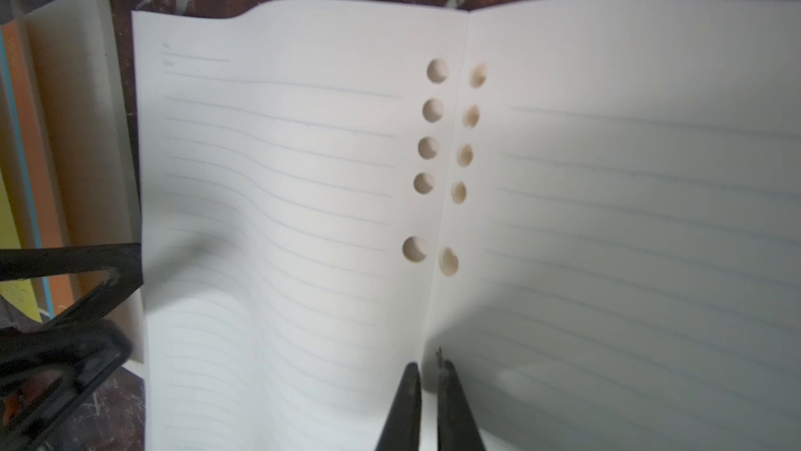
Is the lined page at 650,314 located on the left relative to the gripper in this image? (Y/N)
N
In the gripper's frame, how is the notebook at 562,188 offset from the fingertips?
3.3 centimetres right; 5.8 centimetres up; 0.6 centimetres forward
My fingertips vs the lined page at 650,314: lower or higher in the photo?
lower
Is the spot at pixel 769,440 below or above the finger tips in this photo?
below
